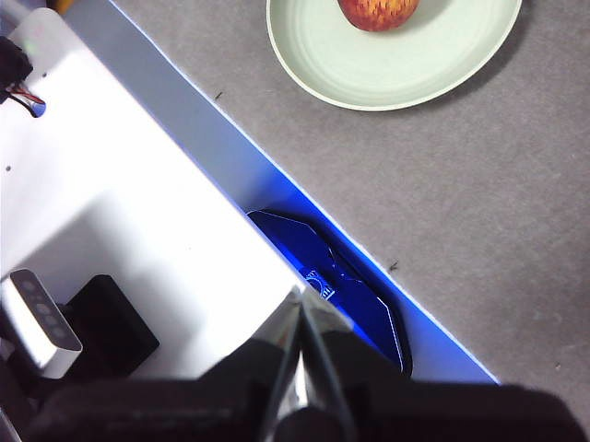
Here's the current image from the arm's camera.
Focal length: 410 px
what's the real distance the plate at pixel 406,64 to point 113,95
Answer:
About 27.7 cm
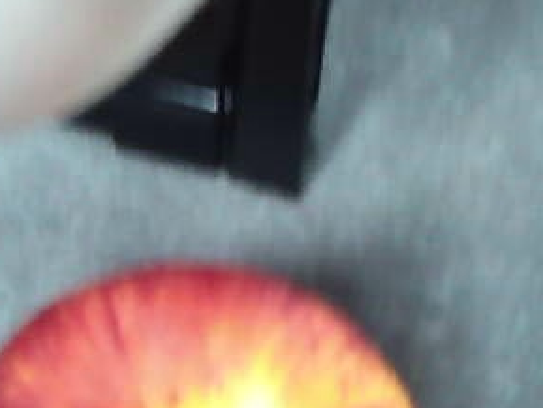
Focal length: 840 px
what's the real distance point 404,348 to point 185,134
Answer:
About 6.3 cm
